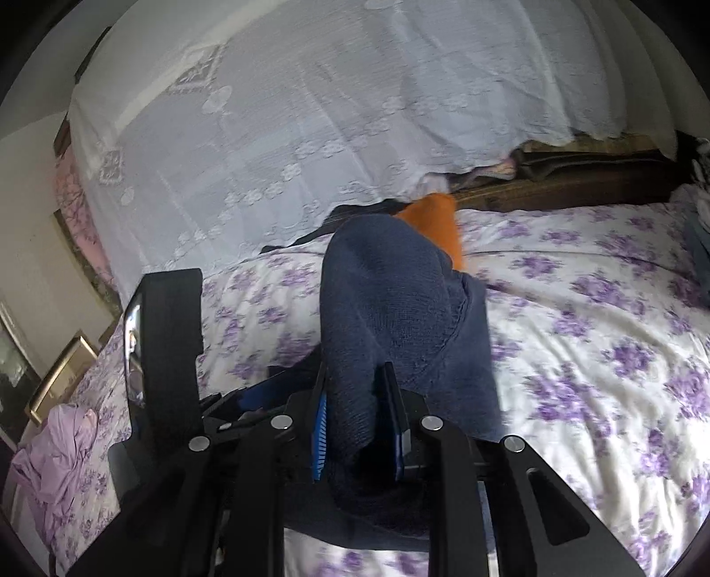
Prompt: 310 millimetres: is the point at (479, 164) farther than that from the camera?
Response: Yep.

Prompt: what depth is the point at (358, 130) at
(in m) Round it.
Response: Somewhere near 0.49 metres.

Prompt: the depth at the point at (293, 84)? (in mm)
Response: Roughly 436 millimetres from the viewpoint.

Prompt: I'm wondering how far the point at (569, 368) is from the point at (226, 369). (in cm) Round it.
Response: It's about 41 centimetres.

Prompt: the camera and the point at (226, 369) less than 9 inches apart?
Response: Nope.

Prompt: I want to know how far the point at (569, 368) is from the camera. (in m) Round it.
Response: About 0.19 metres.

